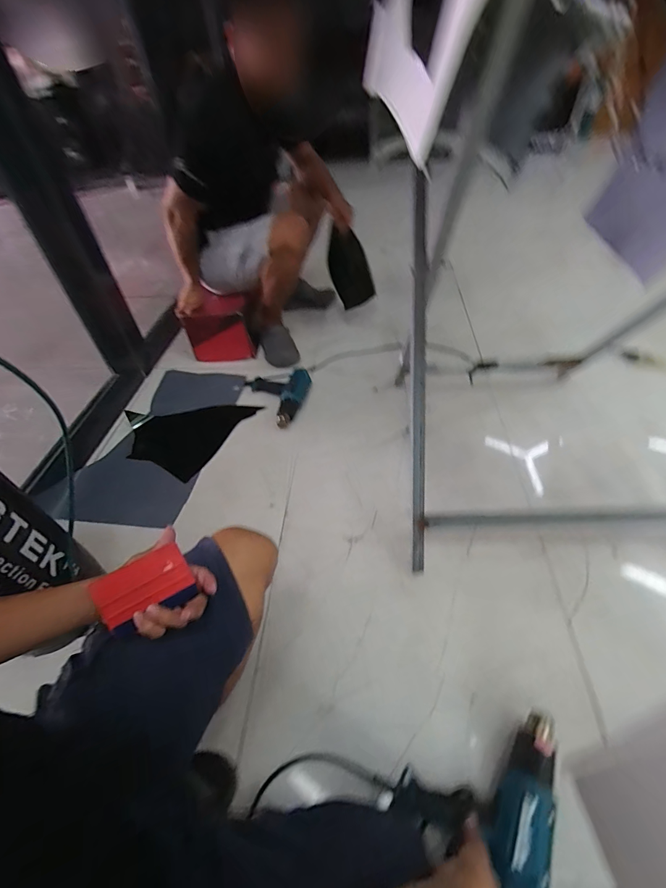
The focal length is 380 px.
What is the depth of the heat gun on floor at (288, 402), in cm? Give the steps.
Edges: (253, 378), (290, 424)
Physical size ≈ 19.3 cm
Size in the image = √((290 − 253)² + (424 − 378)²) = 59 px
Depth = focal length × physical size ÷ size in the image = 380 × 19.3 ÷ 59 = 124.3 cm
